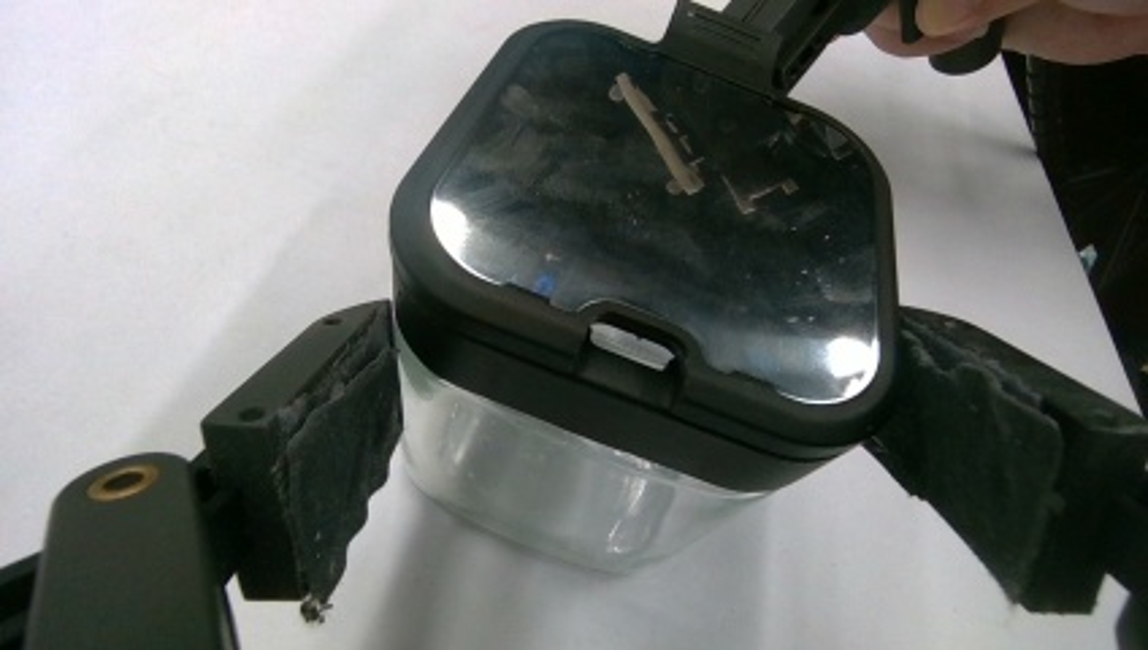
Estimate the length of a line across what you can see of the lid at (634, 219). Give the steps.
Real span ≈ 6.8 cm
Opposite edges: (424, 158), (892, 294)
Span in the image = √((892 − 424)² + (294 − 158)²) = 487 px
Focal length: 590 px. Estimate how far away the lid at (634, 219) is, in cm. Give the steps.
Distance from the camera = focal length × real span / span in the image = 590 × 6.8 / 487 = 8.2 cm
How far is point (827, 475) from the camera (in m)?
0.168
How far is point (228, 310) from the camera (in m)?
0.157
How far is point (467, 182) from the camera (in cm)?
8.3
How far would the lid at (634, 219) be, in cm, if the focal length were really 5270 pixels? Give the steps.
Distance from the camera = focal length × real span / span in the image = 5270 × 6.8 / 487 = 73.6 cm
